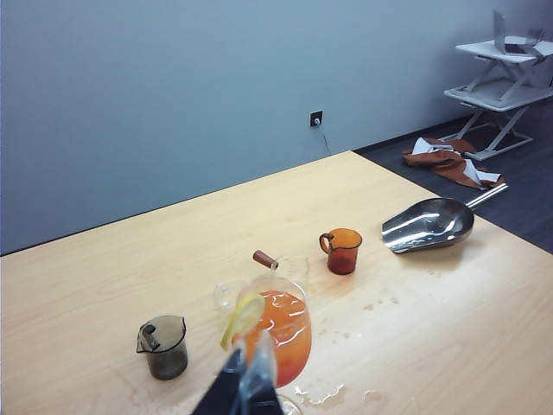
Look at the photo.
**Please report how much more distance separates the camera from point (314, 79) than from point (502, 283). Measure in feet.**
Approximately 5.4 feet

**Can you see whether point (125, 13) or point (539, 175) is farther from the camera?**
Point (539, 175)

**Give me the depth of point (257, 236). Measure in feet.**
Approximately 2.5 feet

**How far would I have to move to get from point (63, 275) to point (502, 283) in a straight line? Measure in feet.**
Approximately 2.4 feet

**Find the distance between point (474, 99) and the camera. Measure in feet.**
Approximately 9.3 feet

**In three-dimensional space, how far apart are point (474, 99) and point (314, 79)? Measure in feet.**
Approximately 4.3 feet

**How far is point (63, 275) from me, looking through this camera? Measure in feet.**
Approximately 2.2 feet

